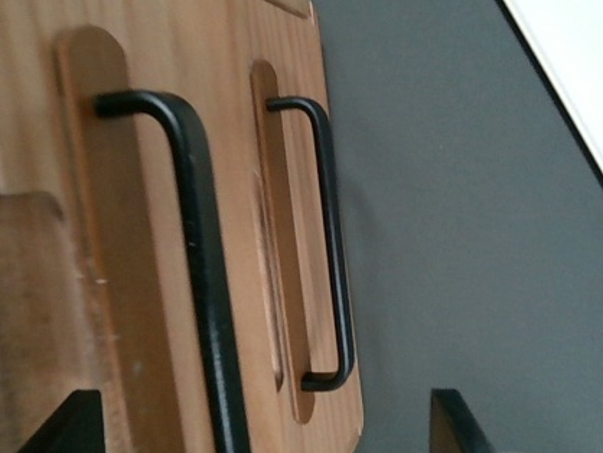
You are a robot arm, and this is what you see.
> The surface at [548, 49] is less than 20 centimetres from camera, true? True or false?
false
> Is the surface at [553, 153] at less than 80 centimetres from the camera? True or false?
true
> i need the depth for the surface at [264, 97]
30 centimetres
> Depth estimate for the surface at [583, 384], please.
40 centimetres
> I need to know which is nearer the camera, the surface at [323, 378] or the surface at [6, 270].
the surface at [6, 270]
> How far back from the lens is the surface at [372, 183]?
43 centimetres
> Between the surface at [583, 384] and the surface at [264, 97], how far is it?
31 centimetres
